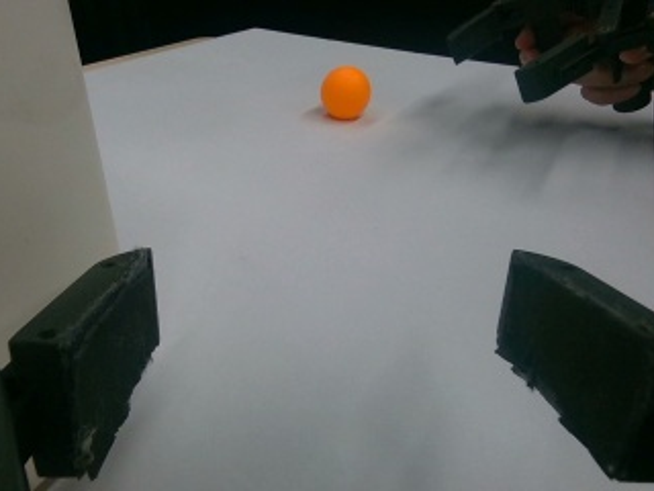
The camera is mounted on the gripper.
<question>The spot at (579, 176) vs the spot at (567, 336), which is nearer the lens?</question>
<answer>spot at (567, 336)</answer>
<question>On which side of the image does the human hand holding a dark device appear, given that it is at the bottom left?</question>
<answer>It is at the top right, not the bottom left.</answer>
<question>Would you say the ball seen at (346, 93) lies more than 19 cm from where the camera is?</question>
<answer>Yes.</answer>
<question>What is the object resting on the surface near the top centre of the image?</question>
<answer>An orange ball.</answer>
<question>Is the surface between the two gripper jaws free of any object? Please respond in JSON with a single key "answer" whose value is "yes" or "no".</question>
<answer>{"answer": "yes"}</answer>
